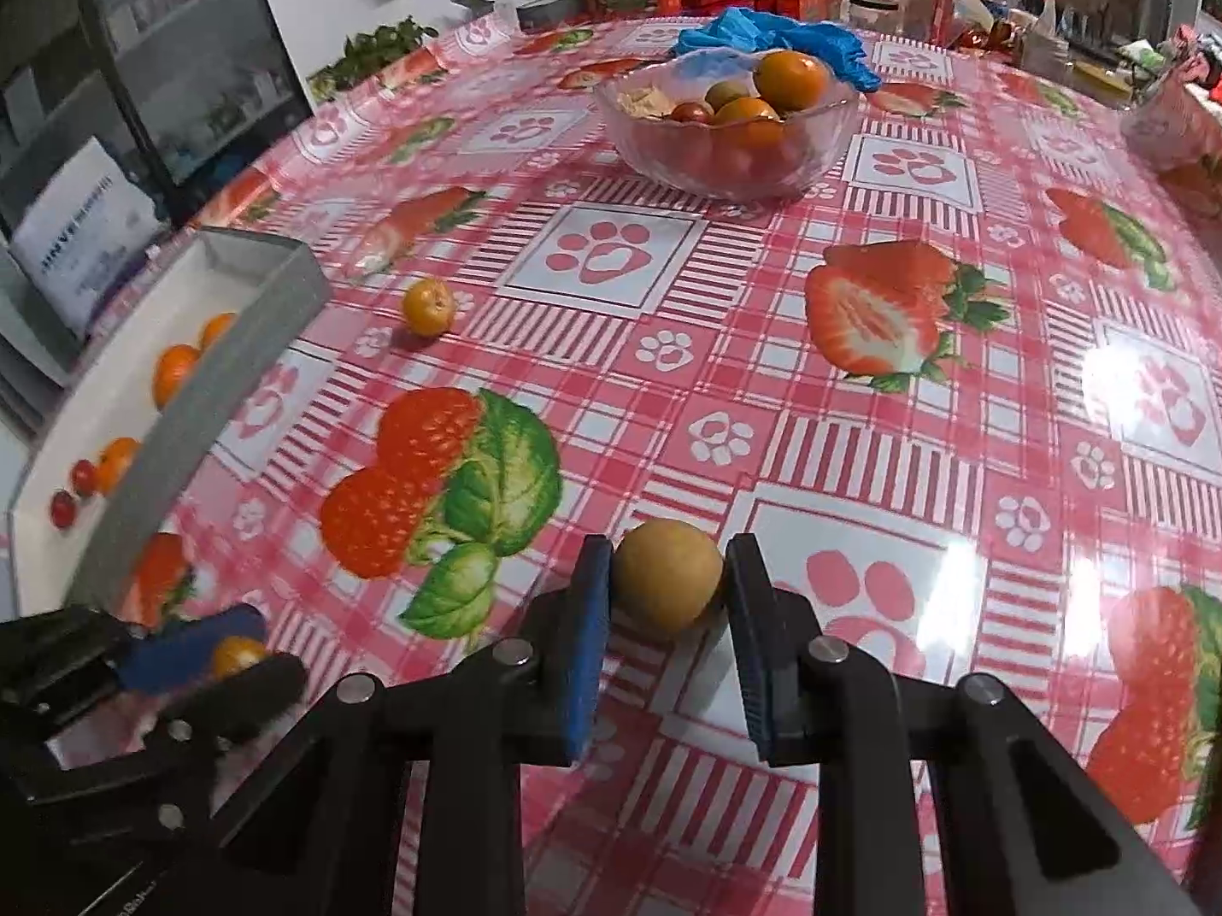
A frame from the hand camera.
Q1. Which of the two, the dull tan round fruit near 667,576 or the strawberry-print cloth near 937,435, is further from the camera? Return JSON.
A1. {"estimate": "strawberry-print cloth"}

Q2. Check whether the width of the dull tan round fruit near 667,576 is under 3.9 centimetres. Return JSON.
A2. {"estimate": true}

